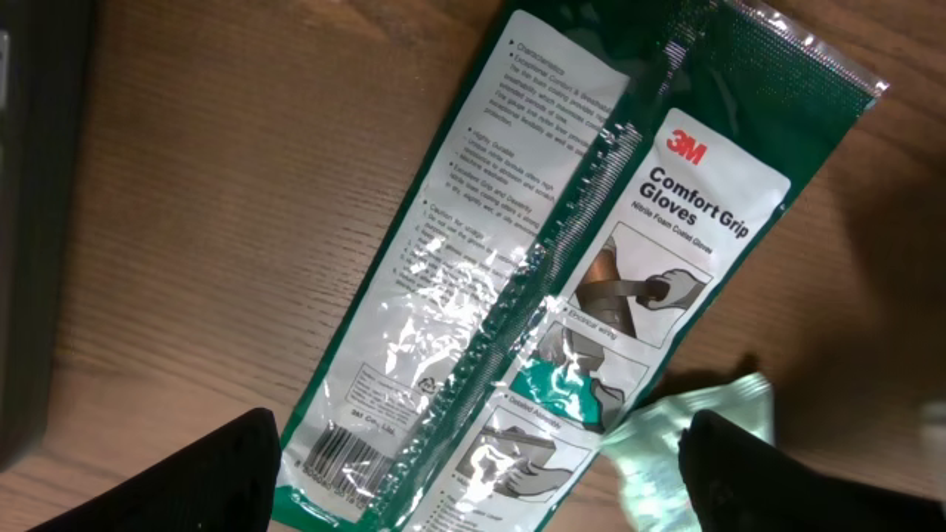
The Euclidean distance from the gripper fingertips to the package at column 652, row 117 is 140 millimeters.
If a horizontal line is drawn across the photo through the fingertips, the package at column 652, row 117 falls above it.
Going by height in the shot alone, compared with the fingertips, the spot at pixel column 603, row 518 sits lower.
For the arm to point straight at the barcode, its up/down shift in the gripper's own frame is 124 millimeters down.
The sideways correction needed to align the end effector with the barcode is 65 millimeters to the left.
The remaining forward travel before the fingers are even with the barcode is 101 millimeters.
